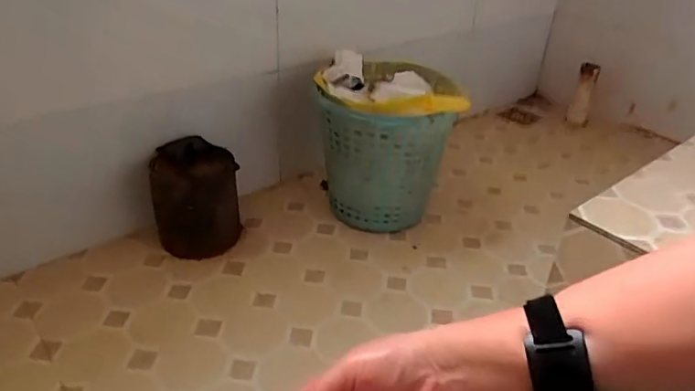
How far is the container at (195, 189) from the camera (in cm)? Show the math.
Endpoints: (195, 135), (195, 259)
Real size ~ 21.6 cm
Size in the image = 259 - 135 = 124 px
Focal length ~ 540 px
Depth = focal length * real size / size in the image = 540 * 21.6 / 124 = 94.1 cm
